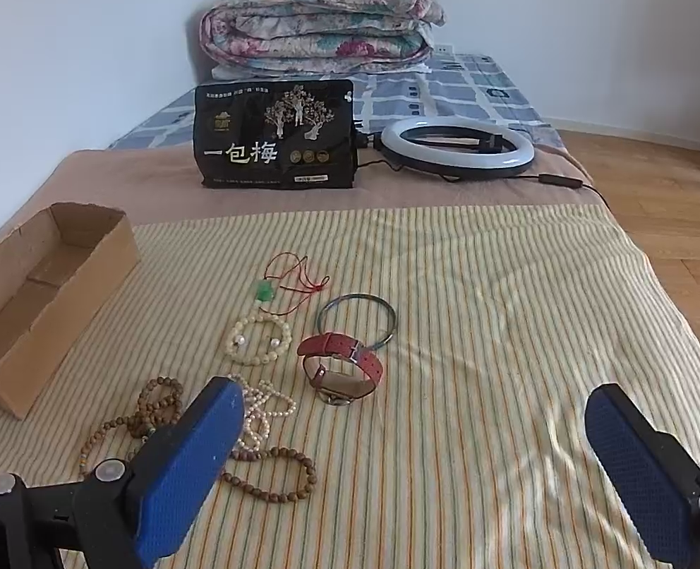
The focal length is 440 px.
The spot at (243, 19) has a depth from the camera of 111 centimeters.
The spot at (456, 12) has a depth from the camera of 142 centimeters.
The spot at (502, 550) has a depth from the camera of 23 centimeters.
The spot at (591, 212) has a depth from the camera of 51 centimeters.
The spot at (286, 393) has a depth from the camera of 34 centimeters.
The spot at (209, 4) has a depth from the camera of 121 centimeters.
